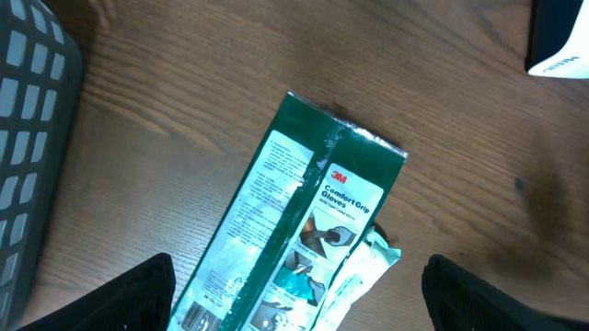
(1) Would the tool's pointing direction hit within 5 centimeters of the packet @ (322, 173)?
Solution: No.
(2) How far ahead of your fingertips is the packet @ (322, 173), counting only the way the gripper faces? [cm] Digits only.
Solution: 19.4
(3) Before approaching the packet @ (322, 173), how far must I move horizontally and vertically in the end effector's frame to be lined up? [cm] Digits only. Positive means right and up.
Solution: (2.6, -6.6)
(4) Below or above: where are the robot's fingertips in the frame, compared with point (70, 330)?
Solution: Above.
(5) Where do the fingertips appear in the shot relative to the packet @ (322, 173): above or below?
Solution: Below.
